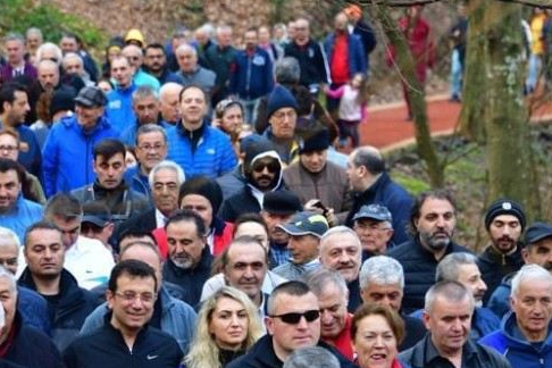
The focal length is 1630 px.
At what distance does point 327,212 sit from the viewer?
41.0 feet

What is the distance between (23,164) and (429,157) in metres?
6.89

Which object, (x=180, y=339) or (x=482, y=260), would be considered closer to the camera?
(x=180, y=339)

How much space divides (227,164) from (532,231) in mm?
4979

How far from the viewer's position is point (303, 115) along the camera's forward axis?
57.6 ft

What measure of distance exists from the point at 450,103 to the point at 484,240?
49.0ft

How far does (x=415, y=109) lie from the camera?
70.5ft

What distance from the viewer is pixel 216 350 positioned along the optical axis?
844 cm

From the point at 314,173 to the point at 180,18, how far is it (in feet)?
81.7

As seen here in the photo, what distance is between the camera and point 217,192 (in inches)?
486

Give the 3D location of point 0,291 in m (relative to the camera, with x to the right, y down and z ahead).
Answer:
(-1.44, 0.56, 8.41)

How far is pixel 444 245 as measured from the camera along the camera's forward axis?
10834mm

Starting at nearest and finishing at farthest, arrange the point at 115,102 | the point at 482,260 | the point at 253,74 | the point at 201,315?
1. the point at 201,315
2. the point at 482,260
3. the point at 115,102
4. the point at 253,74

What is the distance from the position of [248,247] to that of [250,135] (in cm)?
603

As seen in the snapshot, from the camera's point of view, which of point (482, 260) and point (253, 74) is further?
point (253, 74)

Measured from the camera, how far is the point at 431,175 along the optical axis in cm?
2040

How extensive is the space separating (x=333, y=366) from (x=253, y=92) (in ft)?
56.1

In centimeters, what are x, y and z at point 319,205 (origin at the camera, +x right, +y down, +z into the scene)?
(34, 16, 1264)

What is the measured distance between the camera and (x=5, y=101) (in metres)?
15.7

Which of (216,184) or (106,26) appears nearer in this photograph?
(216,184)

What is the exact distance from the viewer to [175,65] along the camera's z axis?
23406mm

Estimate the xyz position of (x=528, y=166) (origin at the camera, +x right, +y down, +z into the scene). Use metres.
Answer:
(2.70, -0.19, 17.61)

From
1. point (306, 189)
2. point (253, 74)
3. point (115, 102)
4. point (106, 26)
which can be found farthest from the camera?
point (106, 26)
